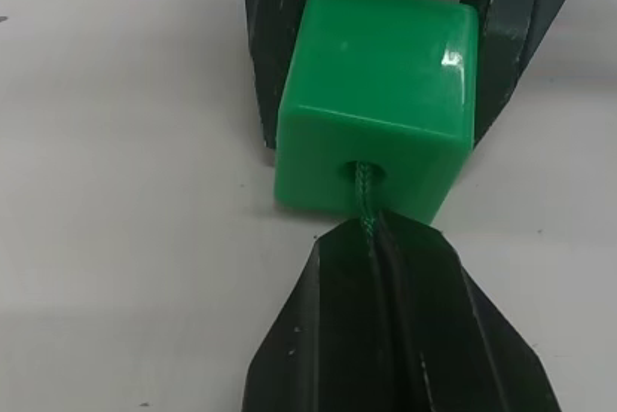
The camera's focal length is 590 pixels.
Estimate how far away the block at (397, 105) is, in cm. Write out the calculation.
Physical size ≈ 2.9 cm
Endpoints: (284, 89), (474, 117)
Size in pixels = sqrt((474 - 284)^2 + (117 - 89)^2) = 192 px
Depth = focal length * physical size / size in pixels = 590 * 2.9 / 192 = 8.9 cm
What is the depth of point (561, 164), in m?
0.114
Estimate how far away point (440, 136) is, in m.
0.087
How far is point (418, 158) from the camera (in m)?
0.090
